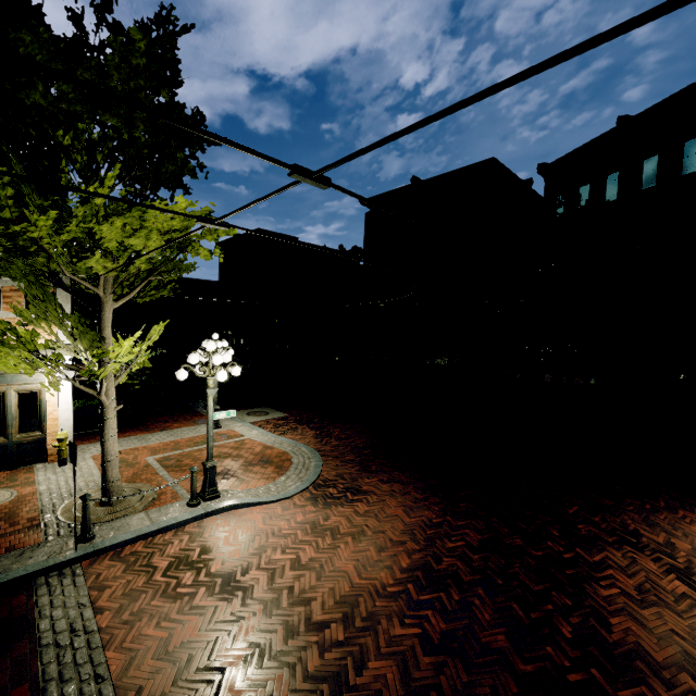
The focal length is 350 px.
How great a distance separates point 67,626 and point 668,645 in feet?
27.3

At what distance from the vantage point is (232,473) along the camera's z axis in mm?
9633

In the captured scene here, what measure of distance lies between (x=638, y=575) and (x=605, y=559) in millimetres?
515

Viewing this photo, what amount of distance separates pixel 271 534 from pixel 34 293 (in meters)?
6.50

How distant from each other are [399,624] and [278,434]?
9.21 m

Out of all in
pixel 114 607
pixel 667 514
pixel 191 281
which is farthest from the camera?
pixel 191 281

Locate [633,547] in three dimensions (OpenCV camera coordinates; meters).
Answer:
(5.79, 4.05, 7.05)

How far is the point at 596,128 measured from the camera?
72062mm

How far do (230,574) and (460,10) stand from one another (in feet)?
368

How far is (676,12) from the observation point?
2329 inches

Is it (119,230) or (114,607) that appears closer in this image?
(114,607)

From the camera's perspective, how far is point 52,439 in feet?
32.3

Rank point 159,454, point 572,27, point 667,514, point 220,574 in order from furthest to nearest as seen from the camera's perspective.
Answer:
point 572,27 → point 159,454 → point 667,514 → point 220,574

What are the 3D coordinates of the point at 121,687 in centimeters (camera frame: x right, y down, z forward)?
(-262, 393, 403)

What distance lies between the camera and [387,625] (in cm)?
499

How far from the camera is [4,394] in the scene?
924 cm

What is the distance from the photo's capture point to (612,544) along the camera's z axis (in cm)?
714

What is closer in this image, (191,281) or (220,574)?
(220,574)

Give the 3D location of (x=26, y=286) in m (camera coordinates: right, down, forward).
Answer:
(-5.99, -1.14, 6.48)

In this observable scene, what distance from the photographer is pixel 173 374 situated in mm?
27875

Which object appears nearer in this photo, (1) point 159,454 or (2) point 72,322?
(2) point 72,322

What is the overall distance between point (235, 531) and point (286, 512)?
3.94ft

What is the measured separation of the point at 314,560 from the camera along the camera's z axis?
249 inches
